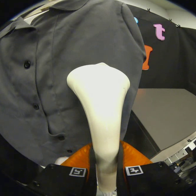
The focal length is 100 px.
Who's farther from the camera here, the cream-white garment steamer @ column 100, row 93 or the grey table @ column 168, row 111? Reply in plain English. Of the cream-white garment steamer @ column 100, row 93 and the grey table @ column 168, row 111, the camera is farther from the grey table.
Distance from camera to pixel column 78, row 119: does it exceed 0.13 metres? Yes.
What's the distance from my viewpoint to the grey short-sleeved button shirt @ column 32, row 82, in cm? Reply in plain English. The camera is separated from the grey short-sleeved button shirt @ column 32, row 82 by 16.2 centimetres.
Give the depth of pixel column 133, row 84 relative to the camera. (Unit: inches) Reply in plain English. Pixel column 133, row 84 is at a depth of 7.9 inches.
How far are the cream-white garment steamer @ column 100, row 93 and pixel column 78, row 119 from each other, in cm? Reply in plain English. From the cream-white garment steamer @ column 100, row 93 to pixel column 78, row 119 it is 11.7 centimetres.
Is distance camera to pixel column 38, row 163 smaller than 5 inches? No.
